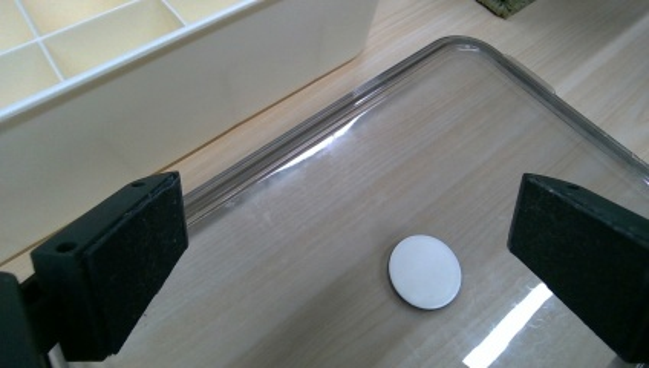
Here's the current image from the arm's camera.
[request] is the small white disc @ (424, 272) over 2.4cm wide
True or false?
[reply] True
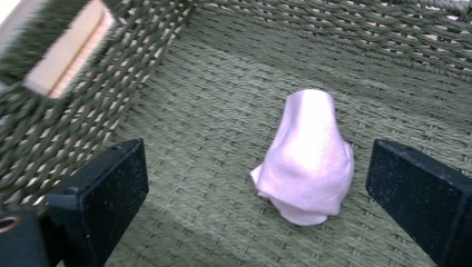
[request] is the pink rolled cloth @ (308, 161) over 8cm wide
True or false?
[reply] False
